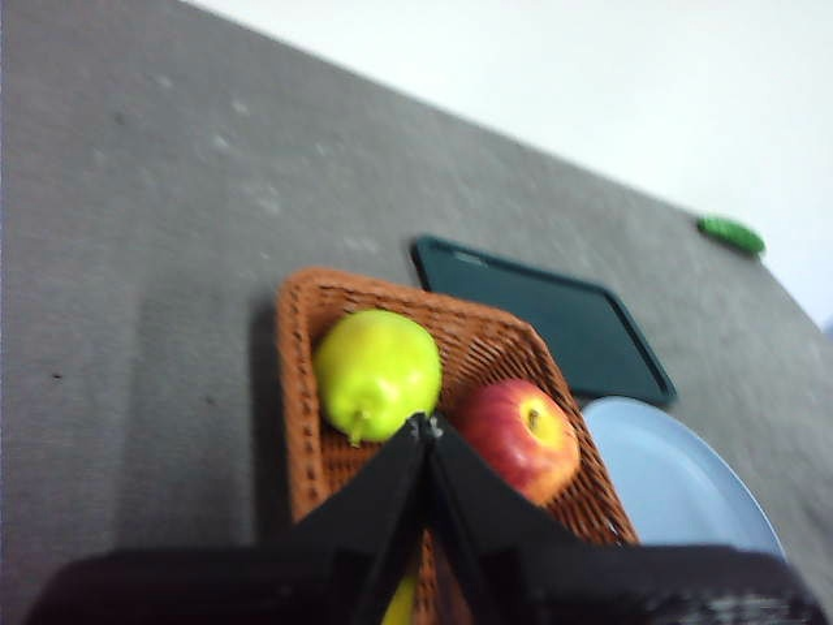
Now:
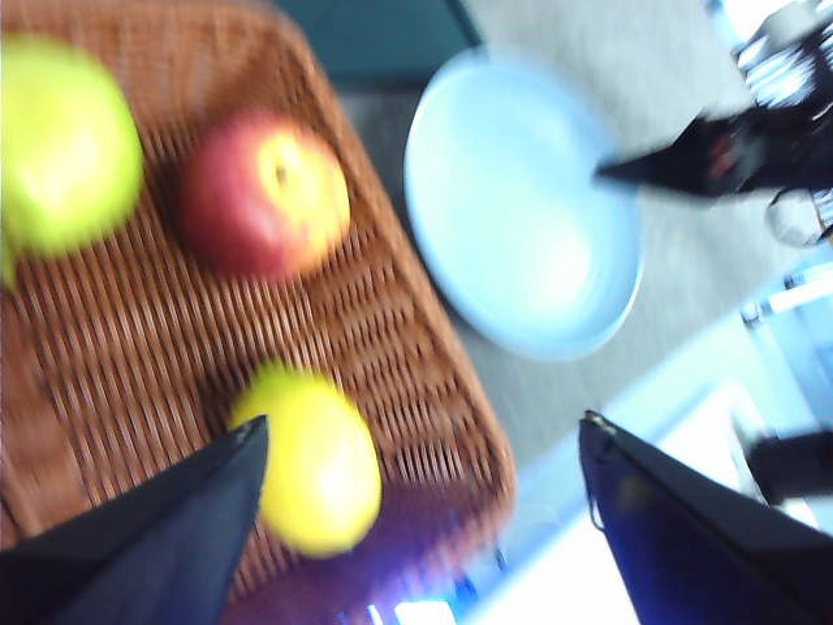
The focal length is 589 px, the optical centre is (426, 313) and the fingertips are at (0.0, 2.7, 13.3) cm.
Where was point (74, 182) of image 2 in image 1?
[408, 391]
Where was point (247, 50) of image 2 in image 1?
[507, 339]
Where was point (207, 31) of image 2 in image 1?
[484, 323]
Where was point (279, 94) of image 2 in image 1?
[525, 371]
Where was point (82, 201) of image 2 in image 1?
[409, 406]
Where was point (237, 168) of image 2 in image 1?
[506, 407]
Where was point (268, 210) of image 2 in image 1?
[525, 440]
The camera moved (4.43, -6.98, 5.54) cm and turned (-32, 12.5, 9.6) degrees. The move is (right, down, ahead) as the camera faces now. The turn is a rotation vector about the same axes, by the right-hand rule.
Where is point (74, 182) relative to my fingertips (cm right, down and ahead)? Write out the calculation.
In image 1: (408, 391)
Lens distortion: small
With the camera's turn undone = (408, 391) rotated by (32, -12.5, -9.6) degrees = (250, 57)
Parallax in x = 250 - 74 = 176 px
Pixels from centre = 250 - 426 = -176 px
Depth = (focal length * move right - pixels from centre * move ahead) / parallax = (589 * 4.43 - (-176) * 5.54) / 176 = (2609.27 - (-975.04)) / 176 = 3584.31 / 176 = 20.4 cm
Right of the camera = (x - centre x) * depth / focal length = (74 - 426) * 20.4 / 589 = -12.2 cm
Down from the camera = (y - centre y) * depth / focal length = (182 - 313) * 20.4 / 589 = -4.5 cm
Offset = (right, down, depth) - fingertips = (-12.2, -4.5, 20.4) - (0.0, 2.7, 13.3) = (-12.2, -7.2, 7.1) cm
Between the fingers? no
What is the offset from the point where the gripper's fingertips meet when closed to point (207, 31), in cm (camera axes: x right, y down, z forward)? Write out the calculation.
In image 1: (484, 323)
Lens distortion: small
With the camera's turn undone = (484, 323) rotated by (32, -12.5, -9.6) degrees = (320, -42)
Parallax in x = 320 - 207 = 113 px
Pixels from centre = 320 - 426 = -106 px
Depth = (focal length * move right - pixels from centre * move ahead) / parallax = (589 * 4.43 - (-106) * 5.54) / 113 = (2609.27 - (-587.24)) / 113 = 3196.51 / 113 = 28.3 cm
Right of the camera: about -10.4 cm
Down from the camera: about -13.4 cm
Offset = (right, down, depth) - fingertips = (-10.4, -13.4, 28.3) - (0.0, 2.7, 13.3) = (-10.4, -16.1, 15.0) cm
Between the fingers? no
